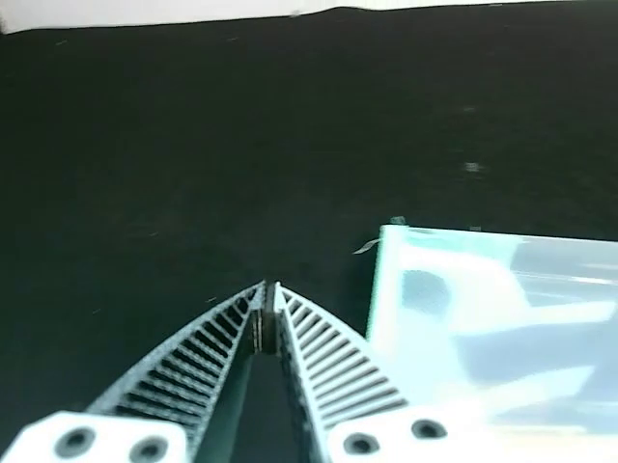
Compute the depth of the point at (540, 361) in camera coordinates. Measure in centimetres. Roughly is fine.
Answer:
18 centimeters
Give me the direct distance from the point at (540, 361) to the point at (295, 14). Measure in centimetres. Roughly is fine.
Answer:
29 centimeters
Give me the difference in range between the point at (295, 14) and the point at (133, 94), the first being farther. Measure in centimetres. Roughly is fine.
Answer:
5 centimeters
How far from the camera would you say the point at (205, 17) is? Measure in centimetres. Roughly is fine.
Answer:
35 centimeters
Determine the distance from the point at (205, 17) to the point at (133, 94). Measure in centimetres. Roughly is fine.
Answer:
10 centimeters
The point at (52, 267) and the point at (468, 83): which one is nearer to the camera?
Answer:
the point at (52, 267)
How far into the scene is the point at (189, 26), counting from the camera? Measure in centimetres. Roughly is fine.
Answer:
34 centimeters
